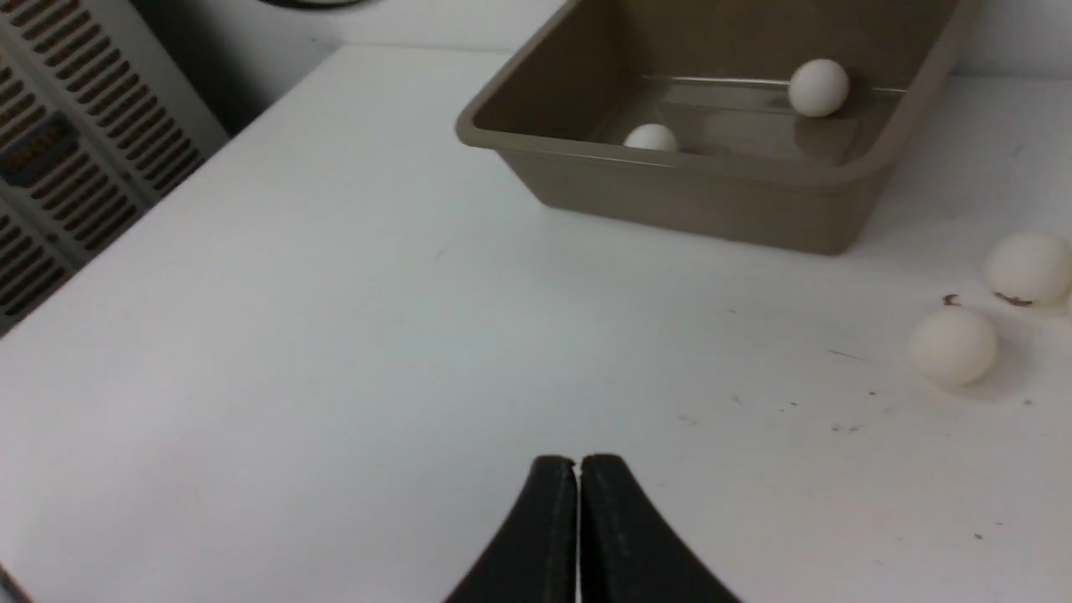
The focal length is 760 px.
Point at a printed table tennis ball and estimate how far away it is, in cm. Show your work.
Position in the image: (821, 78)
Edge pixels: (789, 87), (849, 87)
Apparent span = 849 − 789 = 60 px
Real span ≈ 4.0 cm
Depth = focal length × real span / apparent span = 760 × 4.0 / 60 = 50.7 cm
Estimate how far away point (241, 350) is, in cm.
59.6
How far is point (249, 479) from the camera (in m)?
0.499
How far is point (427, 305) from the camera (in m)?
0.560
